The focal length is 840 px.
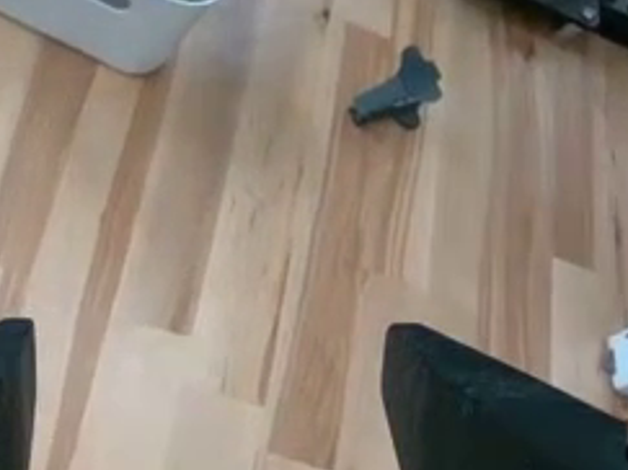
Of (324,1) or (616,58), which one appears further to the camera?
(616,58)

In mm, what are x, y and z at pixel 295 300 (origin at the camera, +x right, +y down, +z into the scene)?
(-12, 37, 479)

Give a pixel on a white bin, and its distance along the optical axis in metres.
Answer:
(96,3), 0.426 metres

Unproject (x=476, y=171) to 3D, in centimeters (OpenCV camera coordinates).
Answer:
(10.4, -4.2, 58.7)

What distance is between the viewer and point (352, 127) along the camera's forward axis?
551 millimetres

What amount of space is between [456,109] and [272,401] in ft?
0.856

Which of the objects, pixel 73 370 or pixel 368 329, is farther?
pixel 368 329

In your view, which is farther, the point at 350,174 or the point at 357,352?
the point at 350,174

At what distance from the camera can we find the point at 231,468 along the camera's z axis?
0.420m

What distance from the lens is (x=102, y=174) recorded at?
451 millimetres

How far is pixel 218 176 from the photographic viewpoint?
1.598ft

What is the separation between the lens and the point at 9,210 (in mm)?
415

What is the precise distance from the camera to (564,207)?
613mm

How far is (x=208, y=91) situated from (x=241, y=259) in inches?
4.33

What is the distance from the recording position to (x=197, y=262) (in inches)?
18.04

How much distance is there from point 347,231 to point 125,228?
0.458 ft

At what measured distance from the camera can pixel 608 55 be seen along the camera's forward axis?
0.708 m

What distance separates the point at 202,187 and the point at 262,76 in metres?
0.096
